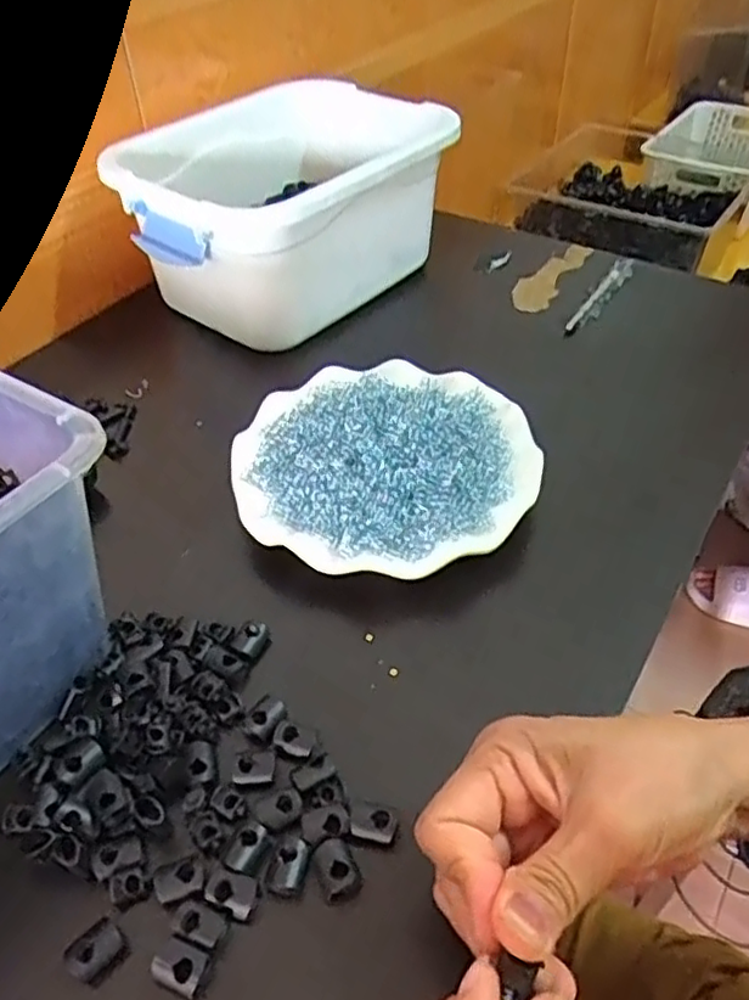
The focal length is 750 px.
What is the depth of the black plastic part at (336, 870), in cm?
31.0
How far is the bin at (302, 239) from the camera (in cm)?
61.5
